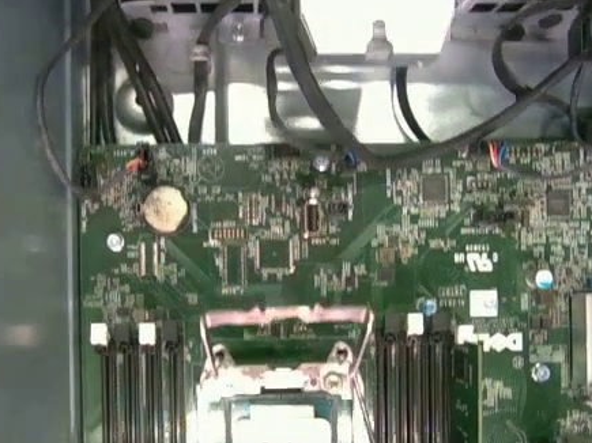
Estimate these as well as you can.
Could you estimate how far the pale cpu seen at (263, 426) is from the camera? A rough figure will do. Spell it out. Twenty-three centimetres.
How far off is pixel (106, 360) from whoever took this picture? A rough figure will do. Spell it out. Twenty-three centimetres.
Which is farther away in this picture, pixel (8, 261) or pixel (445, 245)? Pixel (445, 245).
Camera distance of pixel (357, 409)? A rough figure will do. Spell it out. Twenty-four centimetres.
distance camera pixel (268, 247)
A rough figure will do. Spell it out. Twenty-five centimetres.
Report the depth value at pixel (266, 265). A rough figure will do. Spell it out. Twenty-five centimetres.
